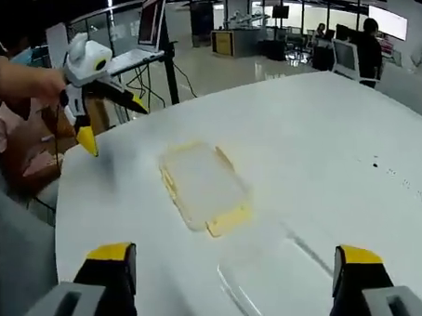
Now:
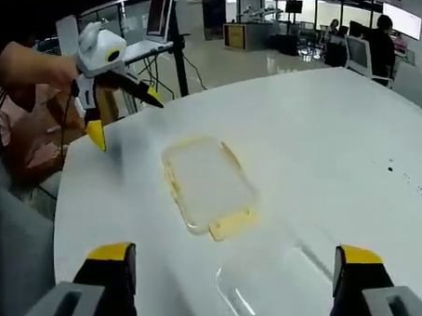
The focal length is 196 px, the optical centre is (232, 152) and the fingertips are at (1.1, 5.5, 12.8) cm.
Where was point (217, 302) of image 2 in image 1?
[219, 297]
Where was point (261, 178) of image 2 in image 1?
[254, 178]
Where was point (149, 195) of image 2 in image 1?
[146, 197]
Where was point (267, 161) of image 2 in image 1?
[258, 162]
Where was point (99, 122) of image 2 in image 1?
[90, 128]
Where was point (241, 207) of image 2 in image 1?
[236, 205]
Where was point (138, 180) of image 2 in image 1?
[134, 184]
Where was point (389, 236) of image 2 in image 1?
[379, 228]
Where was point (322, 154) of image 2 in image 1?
[310, 155]
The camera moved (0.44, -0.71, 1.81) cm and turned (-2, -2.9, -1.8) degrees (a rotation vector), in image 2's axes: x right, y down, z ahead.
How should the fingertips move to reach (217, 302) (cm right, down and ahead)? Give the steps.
In image 1: (219, 297)
Lens distortion: too large to triangulate
Depth by eye ≈ 16.1 cm
Right of the camera ≈ -1.6 cm
Down from the camera ≈ 15.7 cm
From the fingertips = (right, down, depth) − fingertips = (-1.6, 15.7, 16.1) − (1.1, 5.5, 12.8) = (-2.7, 10.2, 3.3) cm
Would closing now pinch that exact spot? no
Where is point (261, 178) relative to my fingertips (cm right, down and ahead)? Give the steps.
In image 1: (254, 178)
Lens distortion: small
Without the rotation = (254, 178) rotated by (2, 2.9, 1.8) degrees = (263, 172)
Shift in y = 172 − 178 = -6 px, too small to triangulate
Depth by eye ≈ 29.5 cm
Right of the camera ≈ 4.5 cm
Down from the camera ≈ 4.0 cm
From the fingertips = (right, down, depth) − fingertips = (4.5, 4.0, 29.5) − (1.1, 5.5, 12.8) = (3.4, -1.5, 16.7) cm
Would closing now pinch that exact spot? no
